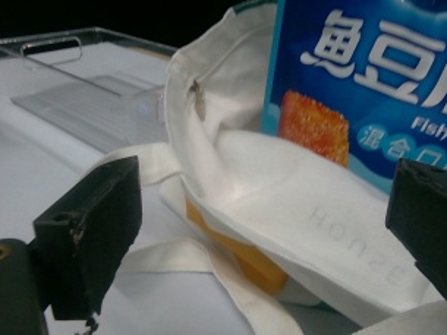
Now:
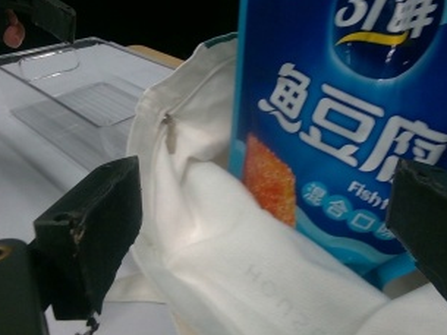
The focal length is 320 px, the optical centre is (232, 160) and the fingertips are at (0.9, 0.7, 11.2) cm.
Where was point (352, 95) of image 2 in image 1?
[411, 30]
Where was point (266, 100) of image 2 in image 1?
[309, 53]
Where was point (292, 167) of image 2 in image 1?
[344, 113]
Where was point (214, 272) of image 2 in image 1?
[272, 222]
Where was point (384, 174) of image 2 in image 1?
out of view
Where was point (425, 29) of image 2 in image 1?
out of view
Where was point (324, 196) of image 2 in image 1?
[383, 138]
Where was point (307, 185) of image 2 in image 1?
[363, 128]
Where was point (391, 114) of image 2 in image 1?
out of view
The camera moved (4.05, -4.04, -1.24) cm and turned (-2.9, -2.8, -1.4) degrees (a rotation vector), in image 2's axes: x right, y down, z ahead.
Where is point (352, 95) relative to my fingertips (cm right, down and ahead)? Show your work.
In image 1: (411, 30)
Lens distortion: small
Corrected for the turn = (411, 30) rotated by (2.9, 2.8, 1.4) degrees = (440, 11)
Parallax in x = 440 − 352 = 88 px
Pixels from centre = 440 − 232 = 208 px
Depth = (focal length × move right − pixels from centre × move ahead) ÷ parallax = (320 × 4.05 − 208 × (-1.24)) ÷ 88 = (1296 − (-257.92)) ÷ 88 = 1553.92 ÷ 88 = 17.7 cm
Right of the camera = (x − centre x) × depth ÷ focal length = (352 − 232) × 17.7 ÷ 320 = 6.6 cm
Down from the camera = (y − centre y) × depth ÷ focal length = (95 − 160) × 17.7 ÷ 320 = -3.6 cm
Offset = (right, down, depth) − fingertips = (6.6, -3.6, 17.7) − (0.9, 0.7, 11.2) = (5.7, -4.3, 6.5) cm
Between the fingers? no
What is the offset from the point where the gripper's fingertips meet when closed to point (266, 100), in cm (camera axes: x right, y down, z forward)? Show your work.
In image 1: (309, 53)
Lens distortion: small
Corrected for the turn = (309, 53) rotated by (2.9, 2.8, 1.4) degrees = (330, 35)
Parallax in y = 35 − 100 = -65 px
Pixels from centre = 35 − 160 = -125 px
Depth = (focal length × move down − pixels from centre × move ahead) ÷ parallax = (320 × (-4.04) − (-125) × (-1.24)) ÷ (-65) = (-1292.8 − 155) ÷ (-65) = -1447.8 ÷ (-65) = 22.3 cm
Right of the camera = (x − centre x) × depth ÷ focal length = (266 − 232) × 22.3 ÷ 320 = 2.4 cm
Down from the camera = (y − centre y) × depth ÷ focal length = (100 − 160) × 22.3 ÷ 320 = -4.2 cm
Offset = (right, down, depth) − fingertips = (2.4, -4.2, 22.3) − (0.9, 0.7, 11.2) = (1.5, -4.9, 11.1) cm
Between the fingers? no
